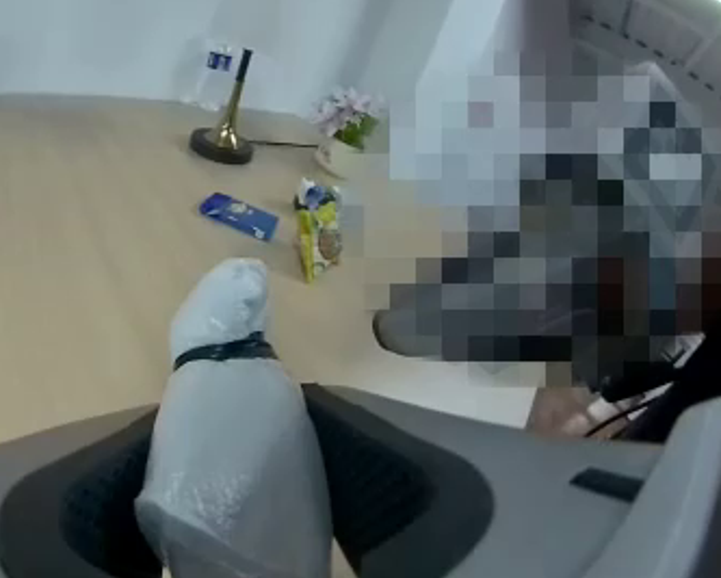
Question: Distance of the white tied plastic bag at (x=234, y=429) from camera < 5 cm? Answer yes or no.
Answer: No.

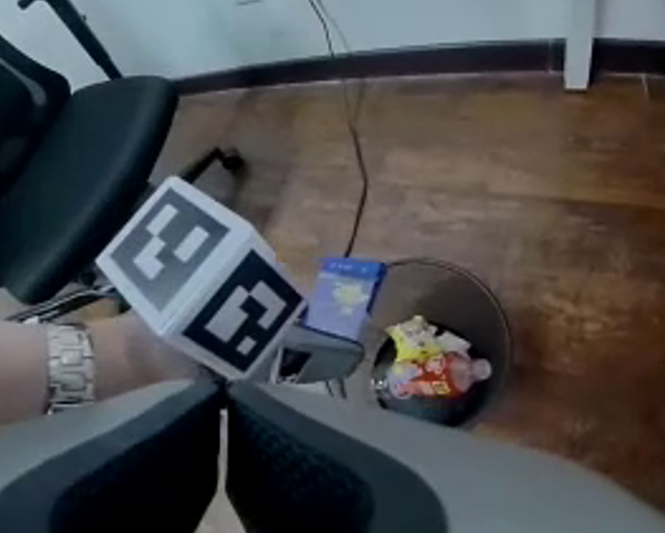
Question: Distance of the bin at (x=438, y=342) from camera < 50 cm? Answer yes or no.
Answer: No.

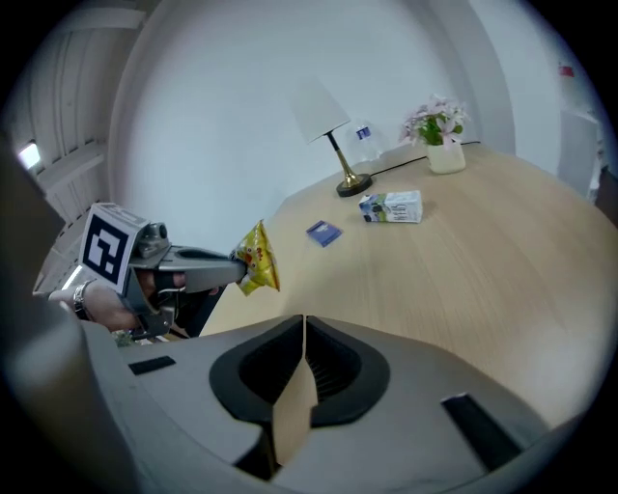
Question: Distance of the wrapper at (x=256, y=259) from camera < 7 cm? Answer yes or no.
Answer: No.

